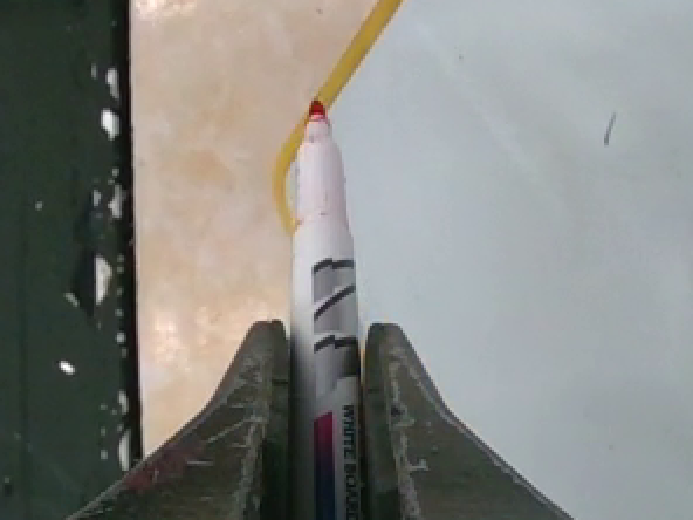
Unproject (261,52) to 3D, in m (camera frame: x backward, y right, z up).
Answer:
(-0.388, -0.033, 0.080)

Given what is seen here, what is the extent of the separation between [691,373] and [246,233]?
0.665 feet

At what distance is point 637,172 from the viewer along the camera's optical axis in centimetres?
21.3

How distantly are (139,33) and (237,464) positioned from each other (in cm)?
33.6

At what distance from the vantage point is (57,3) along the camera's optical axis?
40.8 centimetres

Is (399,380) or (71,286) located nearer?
(399,380)

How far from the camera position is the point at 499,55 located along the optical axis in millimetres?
235

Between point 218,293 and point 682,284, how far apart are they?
0.207 m

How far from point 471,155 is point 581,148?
0.117 feet

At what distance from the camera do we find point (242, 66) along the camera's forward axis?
389mm

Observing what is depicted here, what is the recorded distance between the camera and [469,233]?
259mm

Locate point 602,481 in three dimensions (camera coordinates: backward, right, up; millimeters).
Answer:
(-239, 60, -52)

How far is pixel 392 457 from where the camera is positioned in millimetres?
93

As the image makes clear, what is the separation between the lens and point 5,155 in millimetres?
404

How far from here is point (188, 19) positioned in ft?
1.299

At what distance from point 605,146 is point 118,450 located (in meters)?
0.236

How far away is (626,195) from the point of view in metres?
0.217

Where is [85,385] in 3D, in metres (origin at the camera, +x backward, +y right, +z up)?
(-0.387, -0.098, -0.047)

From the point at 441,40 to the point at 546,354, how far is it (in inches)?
3.21
